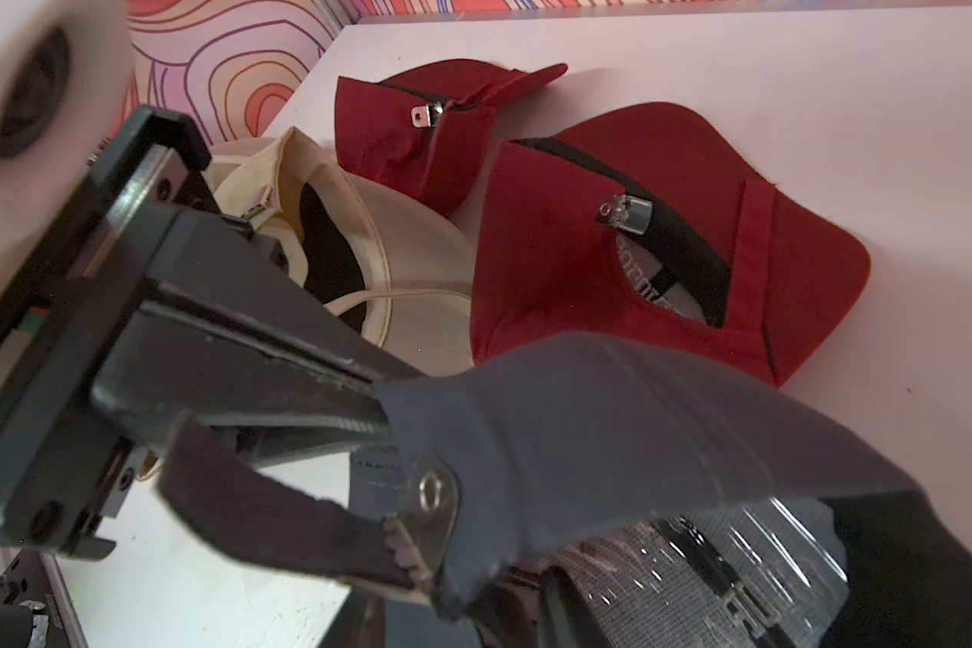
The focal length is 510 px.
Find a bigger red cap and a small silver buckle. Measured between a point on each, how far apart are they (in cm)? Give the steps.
Bigger red cap: at (773, 270), depth ≈ 30.5 cm
Small silver buckle: at (625, 213), depth ≈ 32.0 cm
Difference across the image ≈ 9.1 cm
Depth difference = 32.0 - 30.5 = 1.5 cm
Distance = sqrt(difference across the image^2 + depth difference^2) = sqrt(9.1^2 + 1.5^2) = 9.2 cm
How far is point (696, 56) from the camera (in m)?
0.443
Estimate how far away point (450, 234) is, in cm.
39.1
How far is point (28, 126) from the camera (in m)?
0.063
